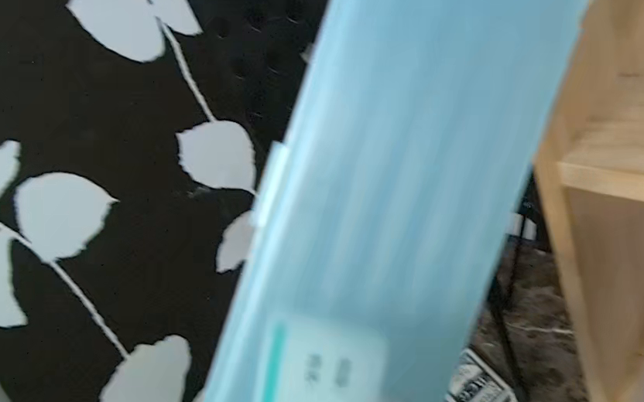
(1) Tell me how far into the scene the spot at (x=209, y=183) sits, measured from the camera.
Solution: 646mm
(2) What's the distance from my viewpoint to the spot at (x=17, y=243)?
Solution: 548mm
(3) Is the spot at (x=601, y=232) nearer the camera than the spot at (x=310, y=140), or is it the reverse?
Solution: the spot at (x=310, y=140)
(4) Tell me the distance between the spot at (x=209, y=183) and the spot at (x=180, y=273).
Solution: 100mm
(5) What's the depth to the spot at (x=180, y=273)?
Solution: 647mm
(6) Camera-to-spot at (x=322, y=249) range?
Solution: 153mm
